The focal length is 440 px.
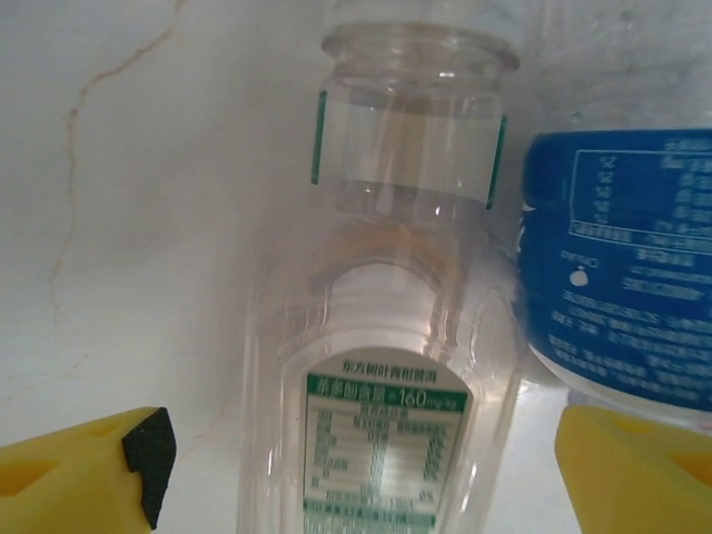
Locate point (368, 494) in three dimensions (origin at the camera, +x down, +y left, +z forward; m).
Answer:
(0.044, -0.002, 0.084)

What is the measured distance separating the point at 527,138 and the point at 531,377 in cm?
7.3

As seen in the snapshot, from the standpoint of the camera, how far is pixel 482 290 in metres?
0.119

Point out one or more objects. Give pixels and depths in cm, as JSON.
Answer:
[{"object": "Pocari bottle", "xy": [623, 278], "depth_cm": 7.5}, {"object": "green-label bottle", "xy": [384, 367], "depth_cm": 7.7}]

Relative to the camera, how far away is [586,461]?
0.269ft

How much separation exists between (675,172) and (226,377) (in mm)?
132

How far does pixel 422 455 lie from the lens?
81 millimetres

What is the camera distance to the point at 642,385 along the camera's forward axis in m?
0.077

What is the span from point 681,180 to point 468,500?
0.128 m

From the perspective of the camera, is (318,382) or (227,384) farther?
(227,384)

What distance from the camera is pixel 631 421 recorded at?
8.0 centimetres

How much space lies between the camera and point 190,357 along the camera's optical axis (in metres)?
0.144

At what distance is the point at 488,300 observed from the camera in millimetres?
119

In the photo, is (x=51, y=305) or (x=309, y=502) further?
(x=51, y=305)

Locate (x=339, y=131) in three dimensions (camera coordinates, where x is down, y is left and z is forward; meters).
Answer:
(-0.038, 0.005, 0.122)

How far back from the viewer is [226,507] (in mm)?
160

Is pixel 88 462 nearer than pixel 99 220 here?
Yes

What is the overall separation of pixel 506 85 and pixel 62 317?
15.5 centimetres
